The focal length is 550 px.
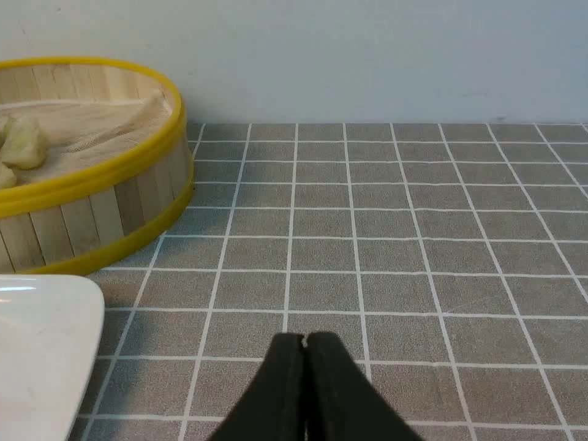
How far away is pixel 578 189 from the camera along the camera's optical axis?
1.553 ft

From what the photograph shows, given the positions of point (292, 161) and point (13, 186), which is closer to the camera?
point (13, 186)

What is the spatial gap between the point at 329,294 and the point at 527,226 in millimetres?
175

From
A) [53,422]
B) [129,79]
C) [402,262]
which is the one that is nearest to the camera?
[53,422]

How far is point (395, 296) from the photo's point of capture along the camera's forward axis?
0.360 meters

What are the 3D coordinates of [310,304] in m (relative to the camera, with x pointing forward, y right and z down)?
(0.350, 0.011, 0.053)

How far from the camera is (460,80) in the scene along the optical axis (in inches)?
21.90

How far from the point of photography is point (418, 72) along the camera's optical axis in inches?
21.64

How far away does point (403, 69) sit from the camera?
21.55 inches

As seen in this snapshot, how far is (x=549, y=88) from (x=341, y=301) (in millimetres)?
358

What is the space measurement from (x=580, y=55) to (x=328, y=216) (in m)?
0.313

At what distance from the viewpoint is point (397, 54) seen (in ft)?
1.766

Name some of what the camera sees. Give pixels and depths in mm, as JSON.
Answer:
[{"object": "plate", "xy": [37, 343], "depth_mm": 309}, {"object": "basket", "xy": [68, 220], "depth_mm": 341}]

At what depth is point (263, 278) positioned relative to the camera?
1.210ft

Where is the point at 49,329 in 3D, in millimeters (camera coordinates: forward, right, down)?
(317, -142, 63)

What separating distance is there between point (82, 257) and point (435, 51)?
14.82 inches

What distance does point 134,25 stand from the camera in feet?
1.684

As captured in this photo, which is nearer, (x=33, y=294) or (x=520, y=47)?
(x=33, y=294)
